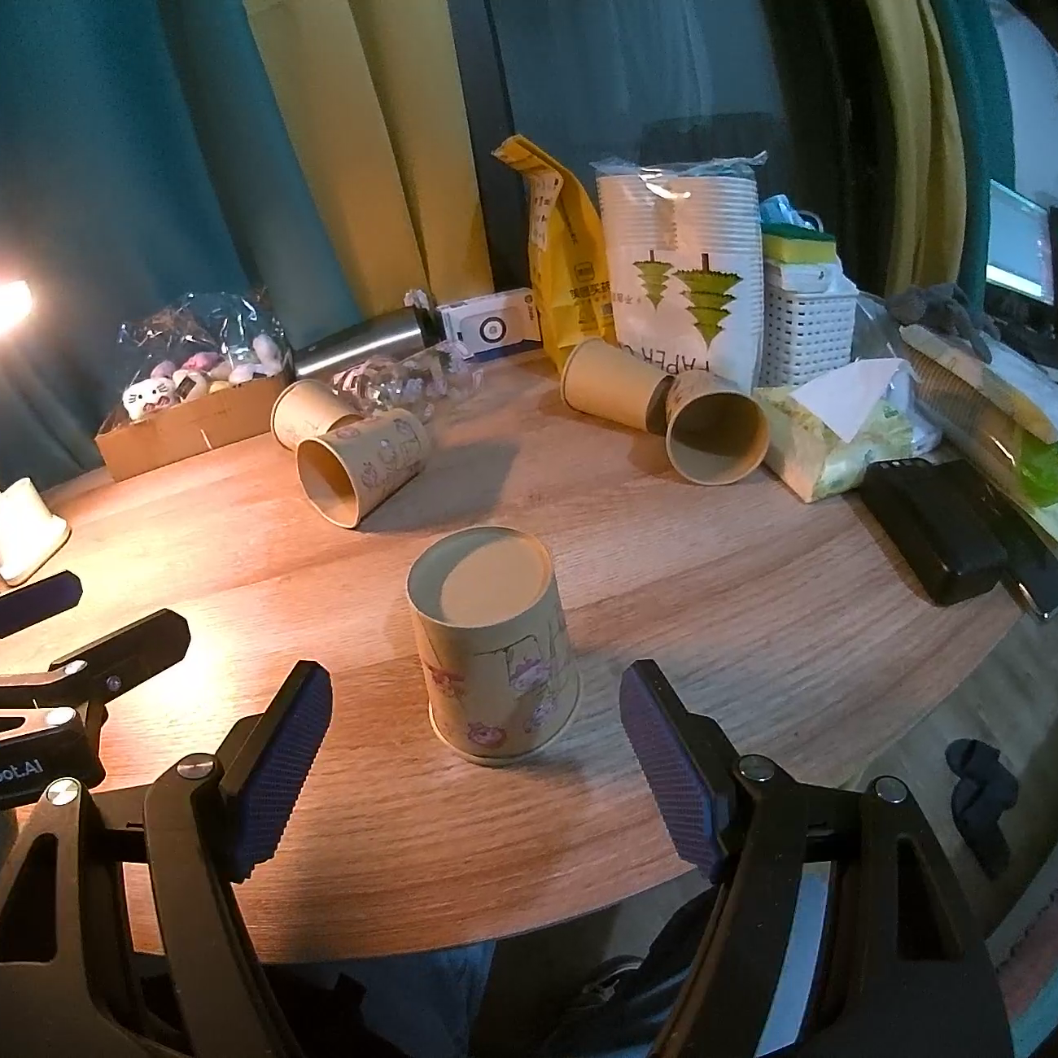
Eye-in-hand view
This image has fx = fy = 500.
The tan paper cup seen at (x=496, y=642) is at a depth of 16.5 centimeters.
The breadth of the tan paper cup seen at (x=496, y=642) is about 5.7 centimeters.
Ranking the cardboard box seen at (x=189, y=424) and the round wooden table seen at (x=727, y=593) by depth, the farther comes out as the cardboard box.
